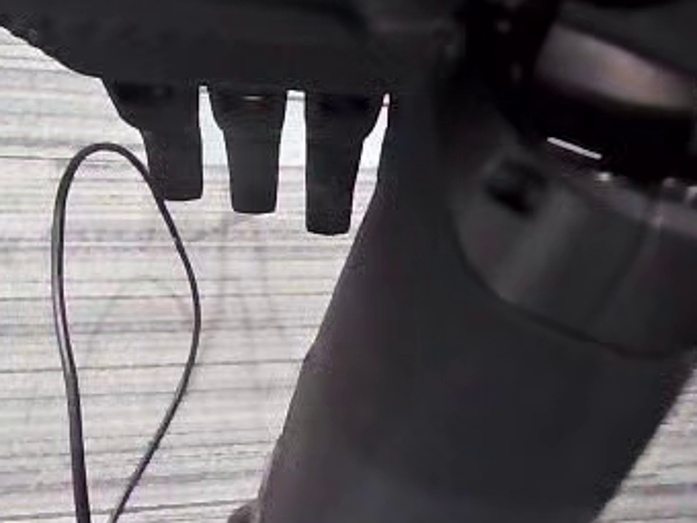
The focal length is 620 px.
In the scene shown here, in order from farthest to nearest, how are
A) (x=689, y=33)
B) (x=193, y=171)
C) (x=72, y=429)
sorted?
(x=72, y=429) → (x=193, y=171) → (x=689, y=33)

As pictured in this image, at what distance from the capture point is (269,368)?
575 mm

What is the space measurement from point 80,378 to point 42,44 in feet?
1.770

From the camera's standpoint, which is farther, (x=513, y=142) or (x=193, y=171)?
(x=193, y=171)

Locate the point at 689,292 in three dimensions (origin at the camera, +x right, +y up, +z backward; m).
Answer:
(0.034, -0.003, -0.063)

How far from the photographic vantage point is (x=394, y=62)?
0.068 metres

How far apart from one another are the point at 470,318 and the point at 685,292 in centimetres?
2.2

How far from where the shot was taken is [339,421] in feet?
0.299

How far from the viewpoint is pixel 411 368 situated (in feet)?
0.257

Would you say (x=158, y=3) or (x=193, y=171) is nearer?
(x=158, y=3)

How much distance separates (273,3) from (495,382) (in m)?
0.047

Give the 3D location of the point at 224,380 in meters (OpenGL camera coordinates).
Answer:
(-0.114, -0.110, -0.566)

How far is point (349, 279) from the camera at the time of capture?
92 mm

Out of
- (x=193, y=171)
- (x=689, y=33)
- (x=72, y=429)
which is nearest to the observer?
(x=689, y=33)

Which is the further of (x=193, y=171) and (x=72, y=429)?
(x=72, y=429)

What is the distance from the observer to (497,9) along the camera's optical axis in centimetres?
5.8

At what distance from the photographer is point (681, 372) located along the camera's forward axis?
72mm

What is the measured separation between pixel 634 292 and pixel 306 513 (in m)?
0.064

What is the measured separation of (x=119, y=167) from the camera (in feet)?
1.973

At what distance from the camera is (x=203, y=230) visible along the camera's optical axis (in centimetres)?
59.9

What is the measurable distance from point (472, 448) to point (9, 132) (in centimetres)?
63.8

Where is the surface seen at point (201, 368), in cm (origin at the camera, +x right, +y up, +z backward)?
(-13.5, -9.8, -56.5)

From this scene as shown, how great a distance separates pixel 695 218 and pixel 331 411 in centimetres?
5.6
